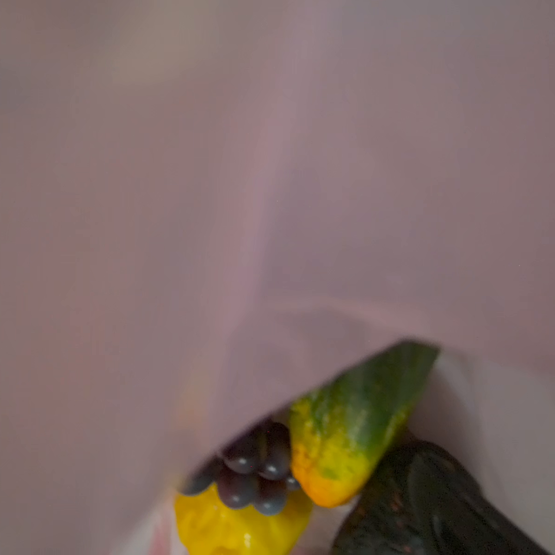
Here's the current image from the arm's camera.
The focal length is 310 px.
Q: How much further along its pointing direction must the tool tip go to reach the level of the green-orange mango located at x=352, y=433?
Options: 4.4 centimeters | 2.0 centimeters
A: 2.0 centimeters
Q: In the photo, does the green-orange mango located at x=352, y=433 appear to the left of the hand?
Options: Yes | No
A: No
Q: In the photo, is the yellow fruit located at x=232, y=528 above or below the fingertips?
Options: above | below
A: below
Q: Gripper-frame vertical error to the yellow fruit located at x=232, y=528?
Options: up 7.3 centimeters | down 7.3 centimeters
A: down 7.3 centimeters
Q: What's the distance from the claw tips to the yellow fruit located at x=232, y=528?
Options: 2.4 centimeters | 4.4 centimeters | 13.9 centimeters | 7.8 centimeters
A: 7.8 centimeters
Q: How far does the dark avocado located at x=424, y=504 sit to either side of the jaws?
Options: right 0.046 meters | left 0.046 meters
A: right 0.046 meters
